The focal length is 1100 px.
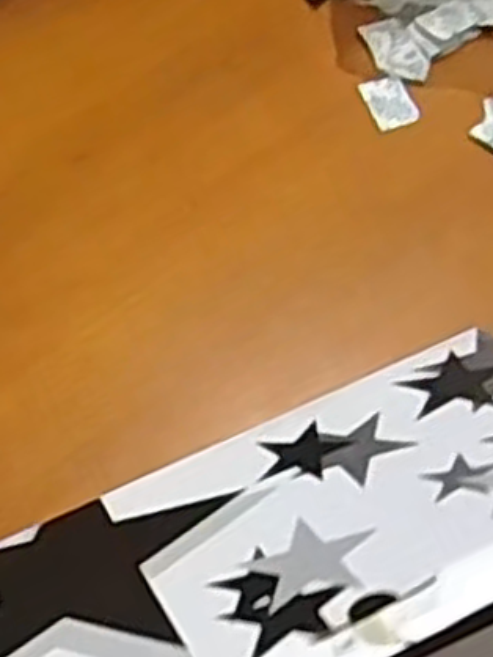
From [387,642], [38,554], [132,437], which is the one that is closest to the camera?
[387,642]

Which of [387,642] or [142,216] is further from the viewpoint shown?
[142,216]

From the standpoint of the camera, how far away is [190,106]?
731mm

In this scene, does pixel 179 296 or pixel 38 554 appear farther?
pixel 179 296

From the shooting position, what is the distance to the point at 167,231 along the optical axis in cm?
68.6

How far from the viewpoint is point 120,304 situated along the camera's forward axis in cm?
66.8

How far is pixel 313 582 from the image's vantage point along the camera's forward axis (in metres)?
0.412

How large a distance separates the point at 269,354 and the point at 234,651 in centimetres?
29.2

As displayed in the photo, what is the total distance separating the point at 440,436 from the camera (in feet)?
1.572

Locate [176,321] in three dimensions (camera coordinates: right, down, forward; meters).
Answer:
(-0.043, -0.004, 0.665)

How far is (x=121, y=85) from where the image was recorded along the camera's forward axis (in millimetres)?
729

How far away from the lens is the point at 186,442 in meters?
0.629

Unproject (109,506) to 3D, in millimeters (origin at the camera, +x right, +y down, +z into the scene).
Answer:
(-63, 81, 493)

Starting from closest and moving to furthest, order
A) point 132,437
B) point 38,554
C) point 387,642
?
point 387,642 → point 38,554 → point 132,437

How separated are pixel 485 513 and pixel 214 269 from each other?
303 millimetres

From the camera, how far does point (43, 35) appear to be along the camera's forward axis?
755mm

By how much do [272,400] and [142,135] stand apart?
0.649ft

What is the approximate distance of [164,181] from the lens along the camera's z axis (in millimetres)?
700

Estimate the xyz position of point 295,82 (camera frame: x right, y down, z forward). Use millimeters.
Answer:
(33, -166, 753)

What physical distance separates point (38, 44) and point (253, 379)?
0.286m

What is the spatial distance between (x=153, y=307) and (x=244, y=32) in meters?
0.222

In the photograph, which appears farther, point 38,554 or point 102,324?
point 102,324

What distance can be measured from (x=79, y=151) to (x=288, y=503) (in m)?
0.333
